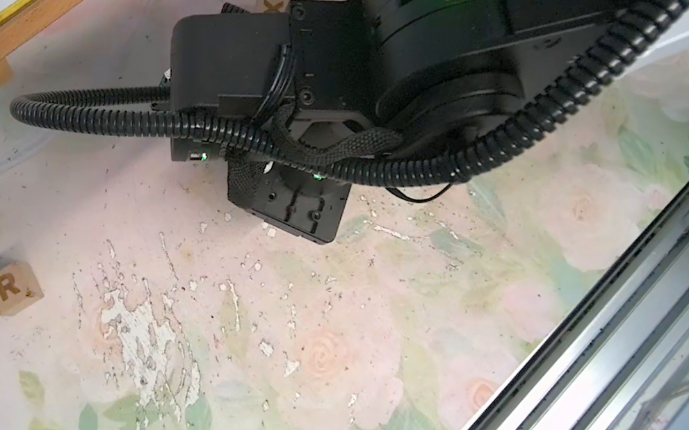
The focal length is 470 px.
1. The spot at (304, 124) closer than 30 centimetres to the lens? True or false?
true
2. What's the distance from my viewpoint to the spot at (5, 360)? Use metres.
0.324 metres
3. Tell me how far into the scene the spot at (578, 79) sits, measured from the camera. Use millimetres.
149 millimetres
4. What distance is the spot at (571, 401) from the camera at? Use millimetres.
458 millimetres
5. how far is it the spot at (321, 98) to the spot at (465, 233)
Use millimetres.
294 millimetres
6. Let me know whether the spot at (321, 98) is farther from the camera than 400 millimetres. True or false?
false
